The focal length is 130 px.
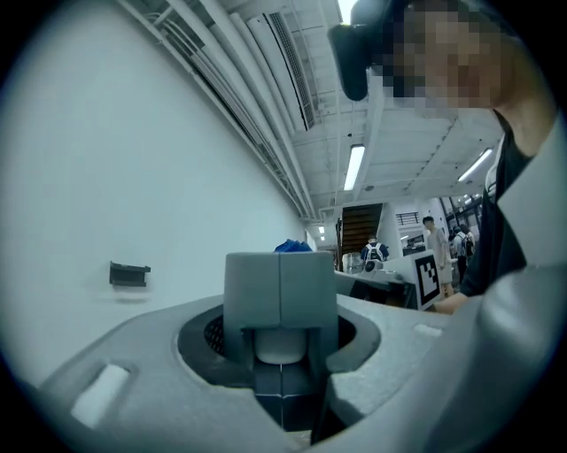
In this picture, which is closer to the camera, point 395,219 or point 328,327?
point 328,327

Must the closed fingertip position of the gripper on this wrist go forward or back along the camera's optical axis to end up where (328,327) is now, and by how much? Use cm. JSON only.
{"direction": "back", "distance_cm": 5.1}

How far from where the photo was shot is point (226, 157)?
1.161 m

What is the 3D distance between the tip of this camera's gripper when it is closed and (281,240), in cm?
226.7

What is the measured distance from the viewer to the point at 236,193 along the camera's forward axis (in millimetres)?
1291

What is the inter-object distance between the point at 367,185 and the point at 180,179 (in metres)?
3.288

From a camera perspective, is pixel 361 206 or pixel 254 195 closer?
pixel 254 195

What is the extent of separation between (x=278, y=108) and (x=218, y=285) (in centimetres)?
174.0

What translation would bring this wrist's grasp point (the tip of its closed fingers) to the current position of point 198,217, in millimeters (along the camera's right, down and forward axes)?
(-559, -93, 721)

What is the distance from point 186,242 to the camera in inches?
28.43

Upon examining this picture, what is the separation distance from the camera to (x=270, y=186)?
2.178m

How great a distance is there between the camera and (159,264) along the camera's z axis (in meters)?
0.539

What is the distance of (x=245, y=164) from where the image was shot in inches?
58.84

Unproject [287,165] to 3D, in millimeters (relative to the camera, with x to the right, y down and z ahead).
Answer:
(124, -855, 1902)

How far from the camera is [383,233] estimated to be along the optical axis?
355.5 cm

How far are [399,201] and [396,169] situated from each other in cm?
132.2

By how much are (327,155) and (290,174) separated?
76.7 cm

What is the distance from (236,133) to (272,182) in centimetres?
106.4

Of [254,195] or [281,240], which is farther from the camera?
[281,240]

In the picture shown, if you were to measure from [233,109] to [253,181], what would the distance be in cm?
87.6

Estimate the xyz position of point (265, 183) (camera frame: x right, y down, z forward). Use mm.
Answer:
(-211, -606, 1995)

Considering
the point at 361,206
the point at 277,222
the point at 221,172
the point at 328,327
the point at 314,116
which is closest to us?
the point at 328,327

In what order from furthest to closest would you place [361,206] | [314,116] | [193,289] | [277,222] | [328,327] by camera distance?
[361,206]
[277,222]
[314,116]
[193,289]
[328,327]

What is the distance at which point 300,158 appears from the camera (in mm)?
2230

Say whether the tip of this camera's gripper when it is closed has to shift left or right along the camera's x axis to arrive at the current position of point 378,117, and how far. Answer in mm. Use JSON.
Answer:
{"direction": "right", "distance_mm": 1205}

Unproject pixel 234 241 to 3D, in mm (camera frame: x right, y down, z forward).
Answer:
(-404, 163, 1169)

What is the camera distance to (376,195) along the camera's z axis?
10.699 ft
